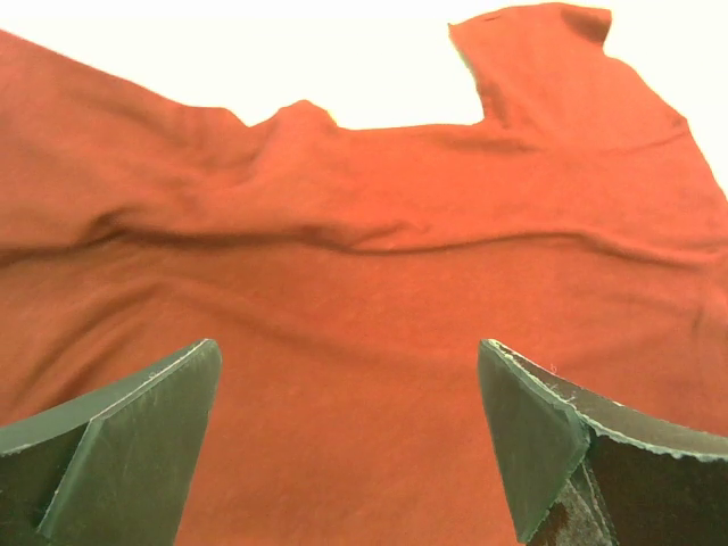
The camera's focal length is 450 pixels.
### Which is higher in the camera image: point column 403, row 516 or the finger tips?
the finger tips

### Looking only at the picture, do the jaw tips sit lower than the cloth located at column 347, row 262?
yes

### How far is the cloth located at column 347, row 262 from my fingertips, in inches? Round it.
~6 in

